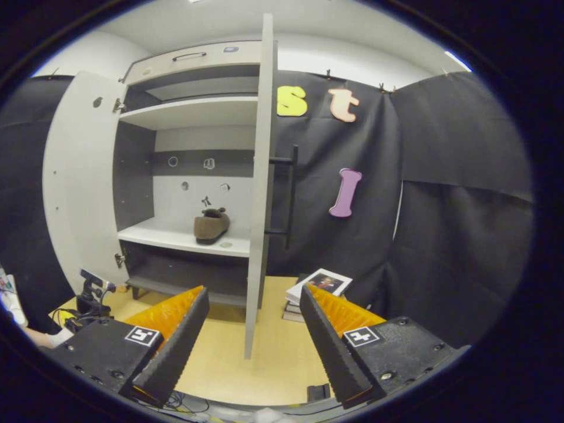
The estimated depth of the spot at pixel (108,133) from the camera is thirty-two centimetres.
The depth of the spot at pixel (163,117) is forty-five centimetres.
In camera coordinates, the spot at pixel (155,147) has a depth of sixty-four centimetres.
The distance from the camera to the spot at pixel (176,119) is fifty centimetres.
